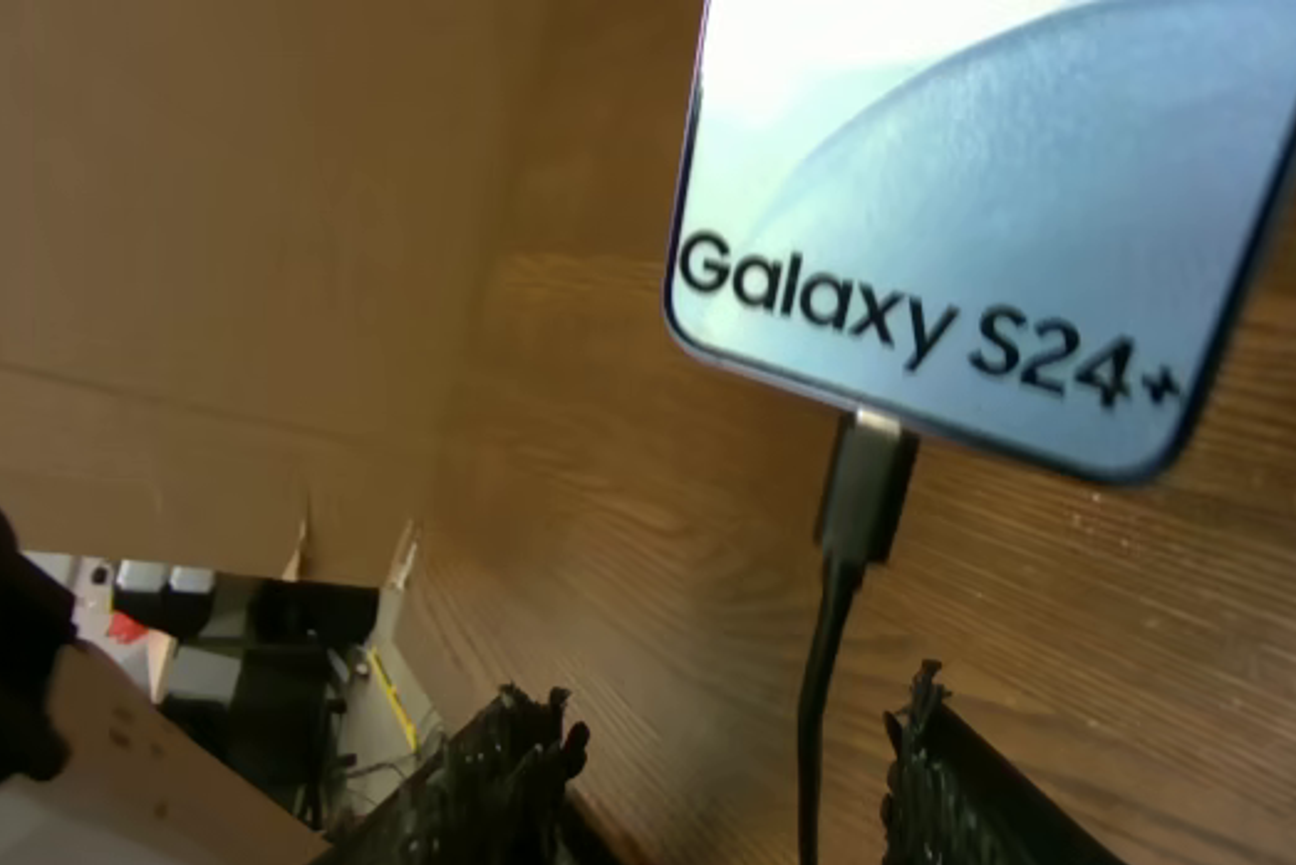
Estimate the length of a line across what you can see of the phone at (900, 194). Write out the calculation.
True size ≈ 7.4 cm
Edge pixels: (681, 164), (1263, 246)
Apparent size = sqrt((1263 - 681)^2 + (246 - 164)^2) = 588 px
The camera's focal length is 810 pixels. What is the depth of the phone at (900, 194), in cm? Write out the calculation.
Distance from the camera = focal length * true size / apparent size = 810 * 7.4 / 588 = 10.2 cm
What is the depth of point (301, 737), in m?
3.063
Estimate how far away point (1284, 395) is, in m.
0.259
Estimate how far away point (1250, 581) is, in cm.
25.6
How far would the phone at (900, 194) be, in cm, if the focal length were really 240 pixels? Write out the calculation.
Distance from the camera = focal length * true size / apparent size = 240 * 7.4 / 588 = 3.0 cm
